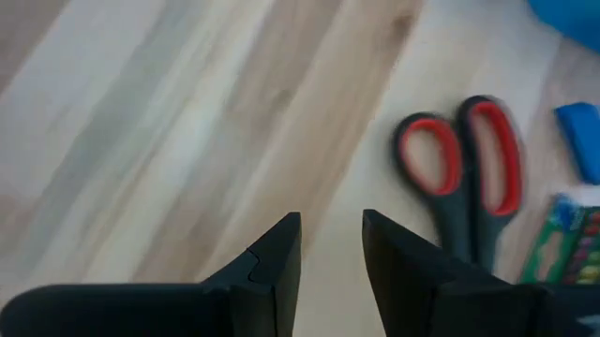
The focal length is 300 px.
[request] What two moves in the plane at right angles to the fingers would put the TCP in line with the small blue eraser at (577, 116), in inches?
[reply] Move 6.5 in to the right and 0.9 in up to align with the small blue eraser at (577, 116).
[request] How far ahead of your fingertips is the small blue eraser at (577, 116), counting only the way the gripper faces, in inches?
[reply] Approx. 3.8 in.
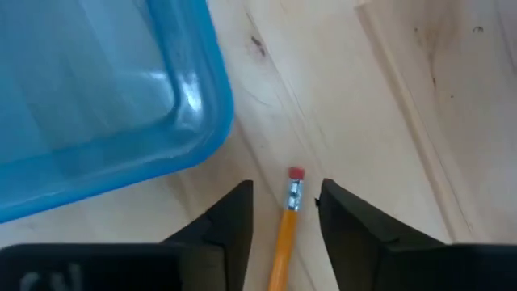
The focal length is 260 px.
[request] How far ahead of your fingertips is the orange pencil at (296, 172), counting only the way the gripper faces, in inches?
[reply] Approx. 0.8 in.
